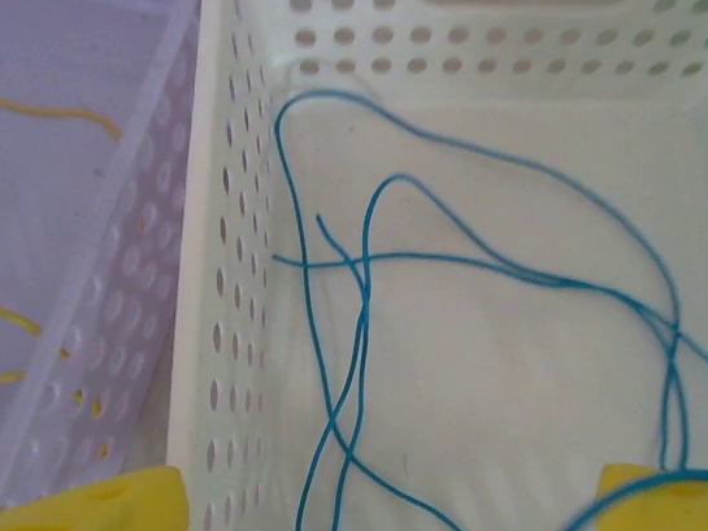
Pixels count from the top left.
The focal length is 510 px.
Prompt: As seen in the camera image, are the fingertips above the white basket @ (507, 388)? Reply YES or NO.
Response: NO

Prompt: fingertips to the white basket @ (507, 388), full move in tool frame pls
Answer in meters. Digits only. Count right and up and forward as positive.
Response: (+0.046, -0.045, +0.094)

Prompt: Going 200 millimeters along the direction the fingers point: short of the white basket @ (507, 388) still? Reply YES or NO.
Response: NO

